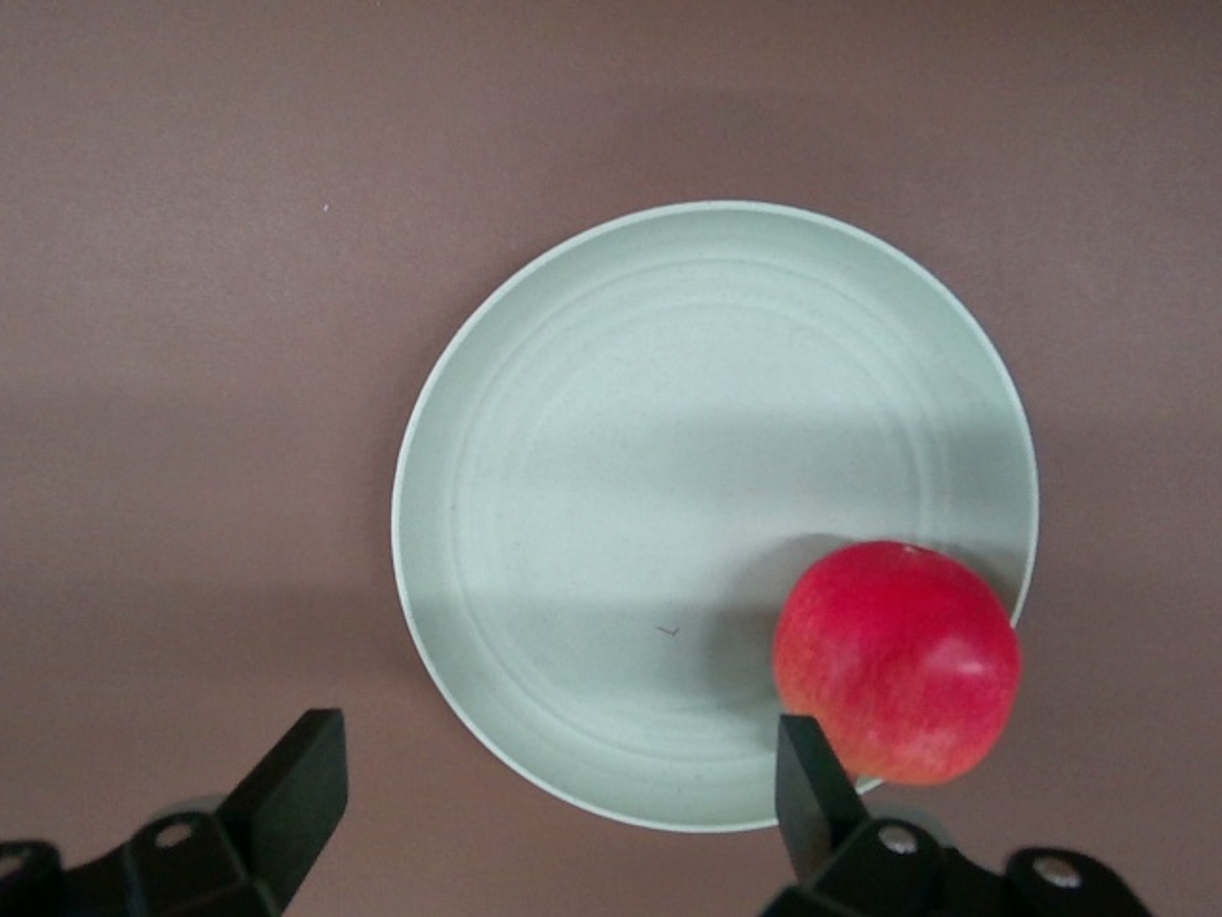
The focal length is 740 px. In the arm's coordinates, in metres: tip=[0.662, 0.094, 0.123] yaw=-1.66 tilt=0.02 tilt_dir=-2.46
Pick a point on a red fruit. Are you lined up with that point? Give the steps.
Red fruit: pixel (898, 660)
Where the gripper would land: (579, 580)
Error right in the picture ≈ 0.097 m
Error up in the picture ≈ -0.009 m
Picture right, in the arm's axes = (cos(yaw), sin(yaw)) = (cos(-1.66), sin(-1.66)) = (-0.089, -0.996)
Picture up, in the arm's axes = (-sin(yaw), cos(yaw)) = (0.996, -0.089)
Move = error right × picture right + error up × picture up = 0.097 × (-0.089, -0.996) + (-0.009) × (0.996, -0.089) = (-0.018, -0.096) m
New position = tip + move = (0.662, 0.094) + (-0.018, -0.096) = (0.644, -0.002) m
Length of the move = √((-0.018)² + (-0.096)²) = 0.098 m
Lined up (within 0.02 m)? 0.098 ≥ 0.02, so no
